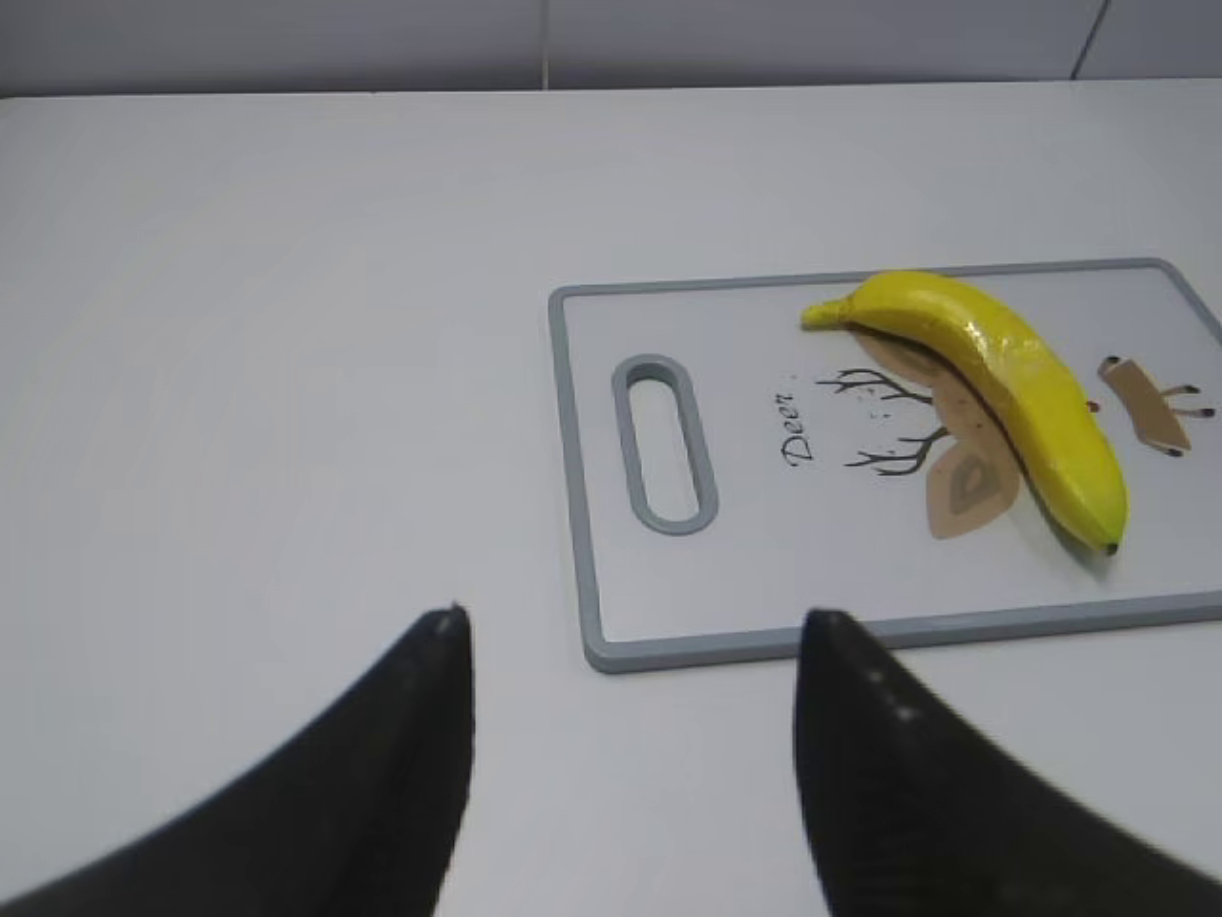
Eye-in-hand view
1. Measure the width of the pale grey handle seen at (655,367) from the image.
around 1.6 inches
